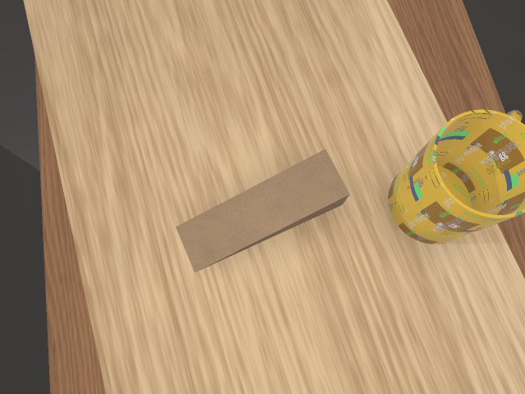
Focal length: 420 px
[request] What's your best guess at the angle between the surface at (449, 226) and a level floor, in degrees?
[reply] 90
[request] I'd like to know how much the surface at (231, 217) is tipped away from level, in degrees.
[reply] 14
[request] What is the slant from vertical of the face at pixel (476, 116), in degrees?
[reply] 1
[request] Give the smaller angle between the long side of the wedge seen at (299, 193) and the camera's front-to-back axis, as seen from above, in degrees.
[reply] 64
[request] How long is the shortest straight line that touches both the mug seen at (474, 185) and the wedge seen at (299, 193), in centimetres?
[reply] 5
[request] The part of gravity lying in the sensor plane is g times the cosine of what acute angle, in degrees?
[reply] 74
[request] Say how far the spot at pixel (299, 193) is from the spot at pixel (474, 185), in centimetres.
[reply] 18
